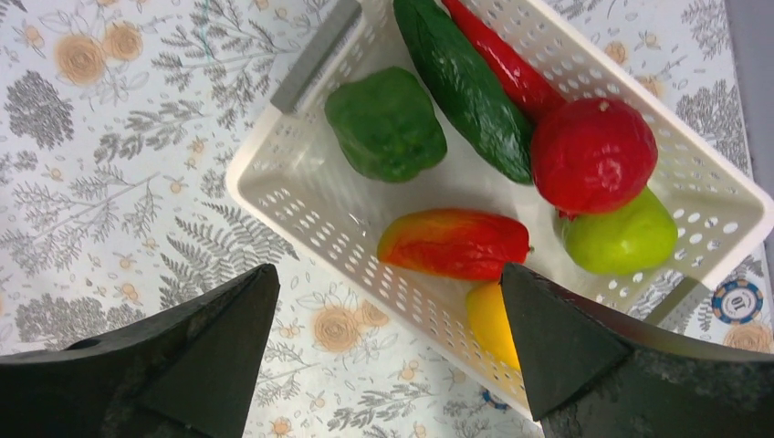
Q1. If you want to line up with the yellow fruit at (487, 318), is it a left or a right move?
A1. Right!

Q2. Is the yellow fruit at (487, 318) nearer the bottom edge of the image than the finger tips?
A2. Yes.

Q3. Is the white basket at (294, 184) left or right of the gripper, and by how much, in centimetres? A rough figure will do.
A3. 8 cm to the left, roughly.

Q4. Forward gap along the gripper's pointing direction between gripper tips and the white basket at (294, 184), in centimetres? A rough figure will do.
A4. Roughly 16 cm ahead of the tips.

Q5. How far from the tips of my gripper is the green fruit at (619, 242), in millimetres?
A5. 195 mm away.

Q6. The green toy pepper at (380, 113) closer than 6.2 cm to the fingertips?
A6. no

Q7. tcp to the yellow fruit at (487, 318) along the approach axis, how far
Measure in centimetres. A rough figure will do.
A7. 5 cm more.

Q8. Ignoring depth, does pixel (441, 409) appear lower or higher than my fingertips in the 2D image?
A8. Pixel (441, 409) is lower in the 2D image.

